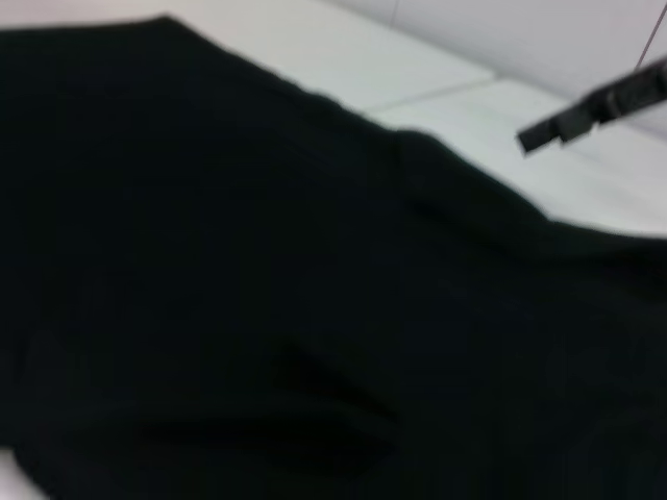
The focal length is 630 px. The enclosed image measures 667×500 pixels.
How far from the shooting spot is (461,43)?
3.254 ft

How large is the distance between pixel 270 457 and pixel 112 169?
0.865 feet

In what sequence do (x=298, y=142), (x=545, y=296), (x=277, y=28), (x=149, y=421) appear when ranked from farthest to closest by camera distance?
(x=277, y=28), (x=298, y=142), (x=545, y=296), (x=149, y=421)

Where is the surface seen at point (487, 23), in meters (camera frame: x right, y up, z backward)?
(0.241, 0.345, -0.959)

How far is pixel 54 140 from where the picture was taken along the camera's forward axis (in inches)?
18.67

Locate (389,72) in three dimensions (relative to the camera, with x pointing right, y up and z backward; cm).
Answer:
(8.3, 23.8, -83.7)

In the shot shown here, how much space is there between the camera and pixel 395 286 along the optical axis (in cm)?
41.7

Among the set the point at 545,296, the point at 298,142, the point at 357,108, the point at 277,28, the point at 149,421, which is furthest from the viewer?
the point at 277,28

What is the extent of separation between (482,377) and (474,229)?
164 mm

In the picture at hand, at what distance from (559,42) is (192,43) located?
519 mm

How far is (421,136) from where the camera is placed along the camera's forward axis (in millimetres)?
628

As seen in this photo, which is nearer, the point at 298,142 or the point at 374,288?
the point at 374,288

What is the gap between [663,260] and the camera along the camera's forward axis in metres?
0.506

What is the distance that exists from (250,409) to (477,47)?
830 mm

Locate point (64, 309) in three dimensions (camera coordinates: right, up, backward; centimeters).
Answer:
(-13.4, -2.9, -32.7)

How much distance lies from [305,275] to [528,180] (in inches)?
12.63

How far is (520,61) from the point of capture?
949 mm

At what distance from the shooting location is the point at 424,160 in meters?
0.589

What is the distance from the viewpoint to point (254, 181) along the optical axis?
49.1 cm

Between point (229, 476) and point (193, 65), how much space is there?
50.3 centimetres

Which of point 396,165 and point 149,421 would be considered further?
point 396,165

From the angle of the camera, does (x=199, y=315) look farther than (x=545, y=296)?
No

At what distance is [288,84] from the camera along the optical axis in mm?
674
